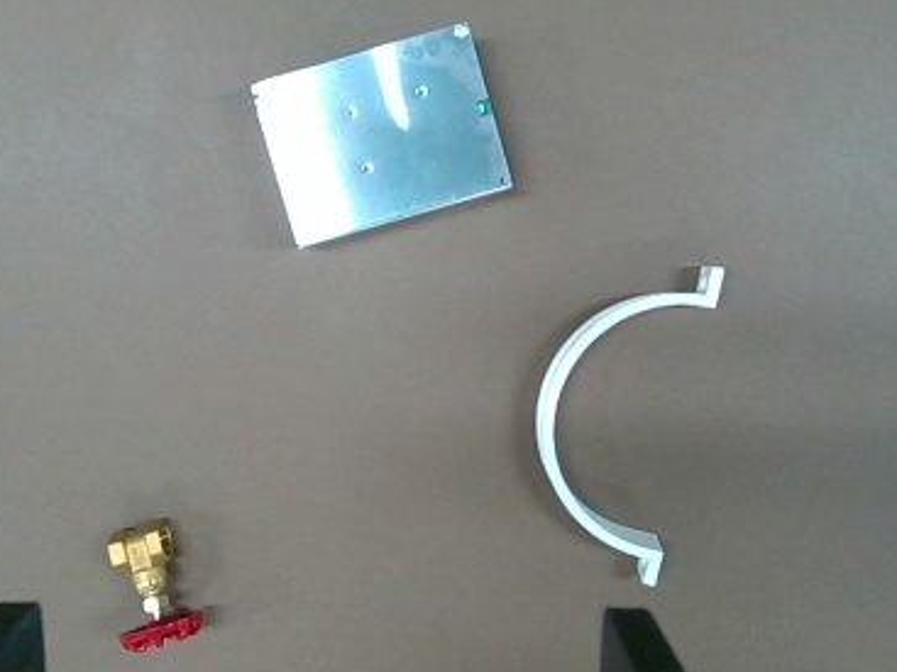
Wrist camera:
So how far away from us is the white curved bracket in this picture? I need it in m.
0.578
Tell me how wide the metal plate is. I need it in m.
0.128
How far apart are the white curved bracket @ (631, 541) and the metal plate @ (382, 133) in real space, point to point? I need it in m.
0.289
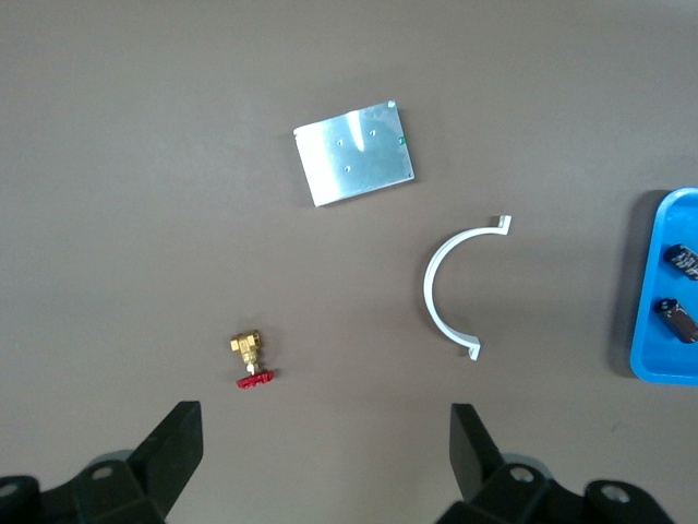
So how far away from us is the dark cylindrical capacitor @ (668, 308) in this picture? I need it in m.
0.557
How far apart are the dark cylindrical capacitor @ (668, 308) and the metal plate @ (354, 153) in real space, point to point? I need it in m.
0.462
